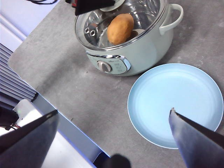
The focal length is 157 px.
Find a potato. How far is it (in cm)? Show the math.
Location: (120, 28)
Endpoints: (112, 43), (129, 13)
Size in the image = √((129 - 112)² + (43 - 13)²) = 34 px
Actual size ≈ 9.3 cm
Depth = focal length × actual size / size in the image = 157 × 9.3 / 34 = 42.9 cm
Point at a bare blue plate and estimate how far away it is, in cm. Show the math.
Location: (175, 104)
Endpoints: (132, 124), (216, 84)
Size in the image = √((216 - 132)² + (124 - 84)²) = 93 px
Actual size ≈ 20.1 cm
Depth = focal length × actual size / size in the image = 157 × 20.1 / 93 = 33.9 cm
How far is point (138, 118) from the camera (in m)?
0.381
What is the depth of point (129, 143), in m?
0.370
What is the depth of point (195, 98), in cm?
35.6
